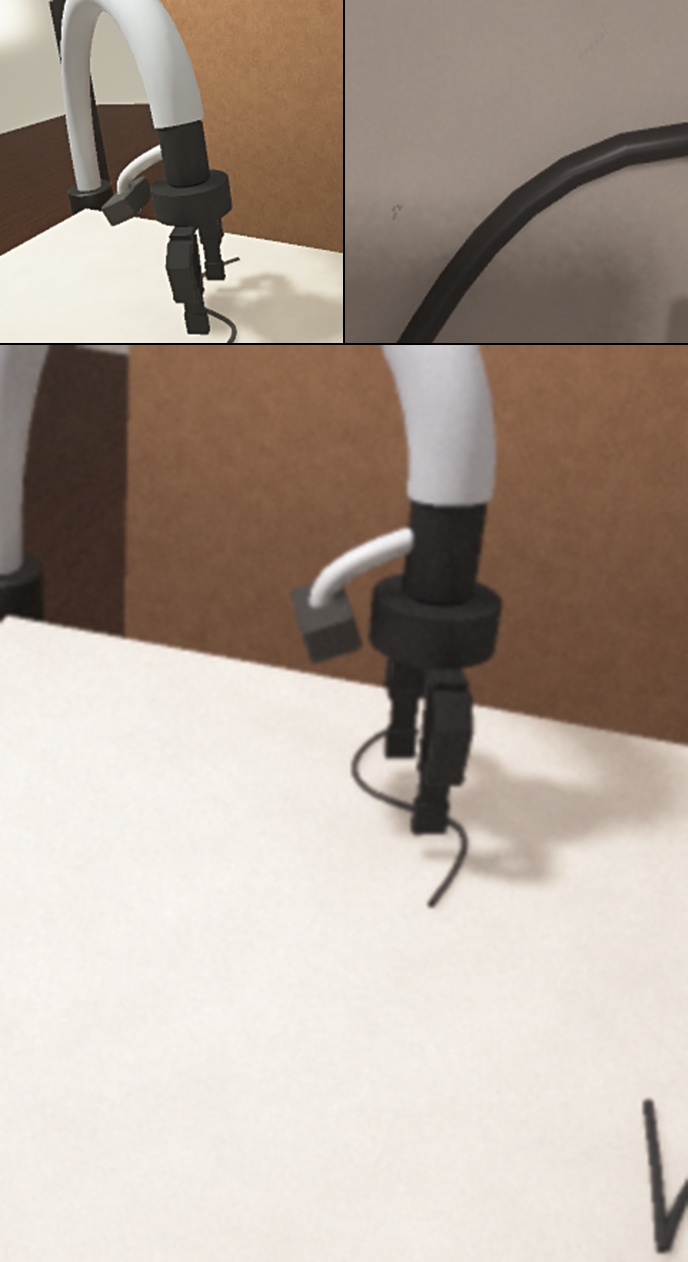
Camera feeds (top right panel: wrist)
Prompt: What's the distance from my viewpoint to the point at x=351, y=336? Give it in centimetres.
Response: 14 centimetres.

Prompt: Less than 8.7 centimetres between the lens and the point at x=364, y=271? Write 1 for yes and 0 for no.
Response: 0

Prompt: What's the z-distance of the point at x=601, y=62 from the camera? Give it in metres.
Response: 0.13 metres.

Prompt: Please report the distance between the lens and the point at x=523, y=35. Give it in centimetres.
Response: 13 centimetres.

